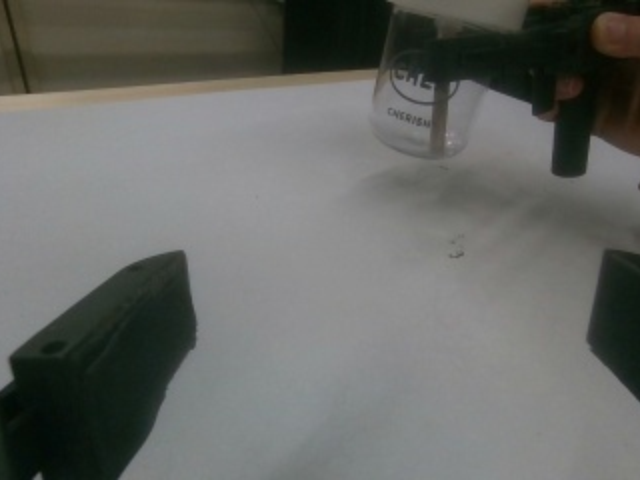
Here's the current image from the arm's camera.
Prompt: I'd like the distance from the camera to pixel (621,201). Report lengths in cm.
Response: Looks like 36.5 centimetres.

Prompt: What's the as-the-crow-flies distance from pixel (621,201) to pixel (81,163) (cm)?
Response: I'd say 42.8 centimetres.

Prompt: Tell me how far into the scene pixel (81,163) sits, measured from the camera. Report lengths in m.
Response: Roughly 0.294 metres.

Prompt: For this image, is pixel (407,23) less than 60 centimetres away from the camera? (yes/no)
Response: Yes.

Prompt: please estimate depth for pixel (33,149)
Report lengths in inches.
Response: Looks like 11.8 inches.

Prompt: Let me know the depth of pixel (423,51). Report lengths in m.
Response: About 0.242 metres from the camera.

